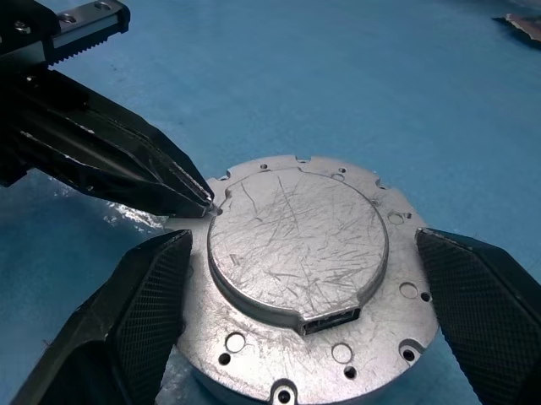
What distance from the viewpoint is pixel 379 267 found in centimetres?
9.3

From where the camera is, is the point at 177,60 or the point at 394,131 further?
the point at 177,60

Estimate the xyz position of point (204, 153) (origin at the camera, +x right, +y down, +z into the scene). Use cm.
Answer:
(-4.4, -3.6, 23.9)

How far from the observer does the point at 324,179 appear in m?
0.12

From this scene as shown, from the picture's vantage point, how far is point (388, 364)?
0.261 ft

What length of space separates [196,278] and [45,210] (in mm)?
156

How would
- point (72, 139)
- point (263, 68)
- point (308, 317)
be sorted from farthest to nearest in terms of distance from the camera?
point (263, 68), point (72, 139), point (308, 317)

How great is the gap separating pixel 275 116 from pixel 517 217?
0.18 metres

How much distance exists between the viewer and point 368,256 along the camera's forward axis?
95 millimetres

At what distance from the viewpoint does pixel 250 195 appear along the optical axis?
11.4 cm

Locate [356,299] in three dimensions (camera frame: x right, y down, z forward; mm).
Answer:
(23, 25, 86)

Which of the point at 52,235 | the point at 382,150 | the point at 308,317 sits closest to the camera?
the point at 308,317

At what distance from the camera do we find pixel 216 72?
0.32 m

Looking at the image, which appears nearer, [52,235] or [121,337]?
[121,337]

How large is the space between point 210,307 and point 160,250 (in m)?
0.02

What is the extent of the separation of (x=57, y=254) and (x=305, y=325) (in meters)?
0.16

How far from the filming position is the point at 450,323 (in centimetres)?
8.3

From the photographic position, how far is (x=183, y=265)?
3.67 inches

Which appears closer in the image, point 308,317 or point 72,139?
point 308,317

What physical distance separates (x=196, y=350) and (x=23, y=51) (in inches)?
4.36

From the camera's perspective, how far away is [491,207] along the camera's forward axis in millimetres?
209

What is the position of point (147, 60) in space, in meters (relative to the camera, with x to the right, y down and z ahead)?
(-0.120, -0.145, 0.334)
